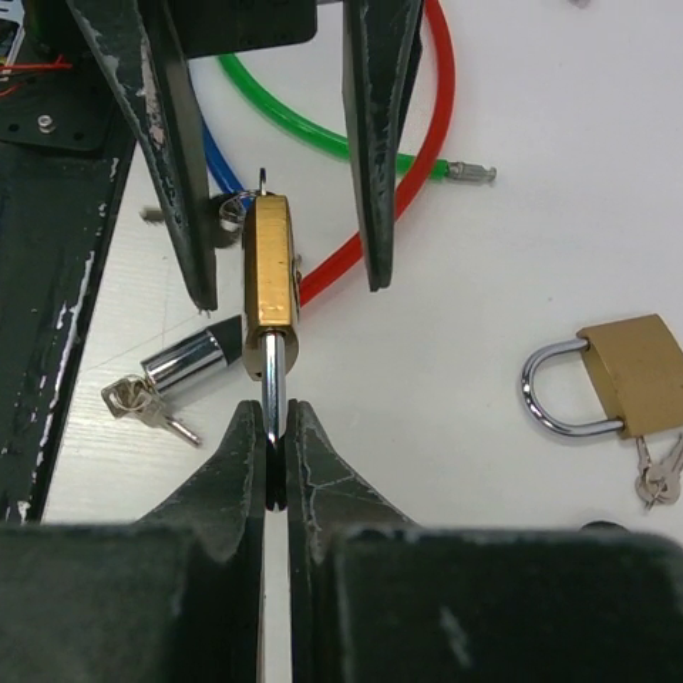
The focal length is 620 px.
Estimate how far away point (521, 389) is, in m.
0.350
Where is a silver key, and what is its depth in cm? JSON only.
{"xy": [131, 399], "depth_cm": 32.1}
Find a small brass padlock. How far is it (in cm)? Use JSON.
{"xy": [642, 377], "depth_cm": 34.1}
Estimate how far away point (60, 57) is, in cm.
39.7
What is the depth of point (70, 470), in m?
0.310
